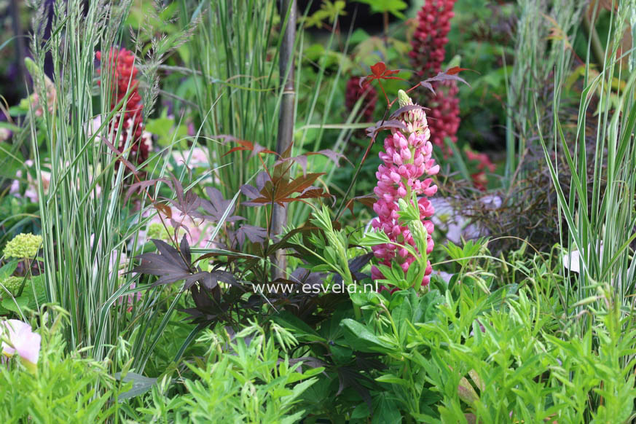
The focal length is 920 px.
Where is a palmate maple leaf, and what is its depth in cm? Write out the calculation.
Location: (284, 190)
Opposite edges: (245, 194), (331, 194)
Span in pixels = 331 - 245 = 86 px
Actual span ≈ 9.9 cm
Distance from the camera = focal length · actual span / span in pixels = 920 · 9.9 / 86 = 105.9 cm
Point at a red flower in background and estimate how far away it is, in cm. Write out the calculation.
Location: (129, 107)
Opposite edges: (114, 47), (138, 164)
Span in pixels = √((138 - 114)² + (164 - 47)²) = 119 px
Actual span ≈ 20.1 cm
Distance from the camera = focal length · actual span / span in pixels = 920 · 20.1 / 119 = 155.4 cm
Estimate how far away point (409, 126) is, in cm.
105.1
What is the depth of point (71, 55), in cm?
105.1
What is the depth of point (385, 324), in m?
0.997
